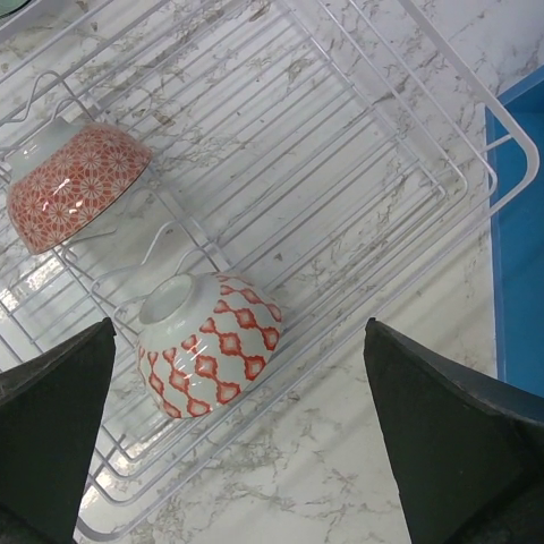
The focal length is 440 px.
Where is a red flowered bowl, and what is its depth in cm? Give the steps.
Pixel: (73, 170)
Edges: (12, 221), (120, 130)
Size in the image = sqrt((120 - 12)^2 + (221 - 130)^2) = 141 px
Real size: about 9.5 cm
Distance from the camera = focal length * real size / size in the image = 440 * 9.5 / 141 = 29.6 cm
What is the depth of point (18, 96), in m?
0.400
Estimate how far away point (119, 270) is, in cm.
39.7
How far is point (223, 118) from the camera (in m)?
0.412
